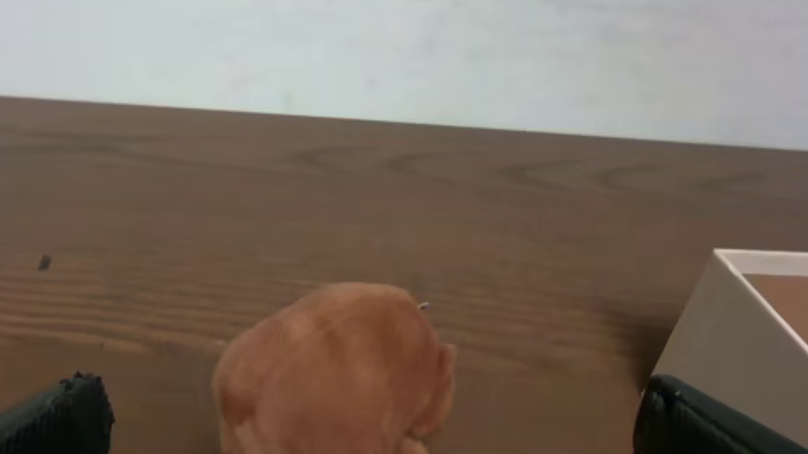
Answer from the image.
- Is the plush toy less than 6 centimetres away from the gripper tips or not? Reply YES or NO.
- NO.
